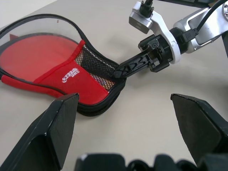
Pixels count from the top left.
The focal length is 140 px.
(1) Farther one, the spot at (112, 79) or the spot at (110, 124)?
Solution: The spot at (112, 79).
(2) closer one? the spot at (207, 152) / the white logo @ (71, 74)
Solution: The spot at (207, 152).
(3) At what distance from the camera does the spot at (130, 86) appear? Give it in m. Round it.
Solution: Approximately 0.27 m.
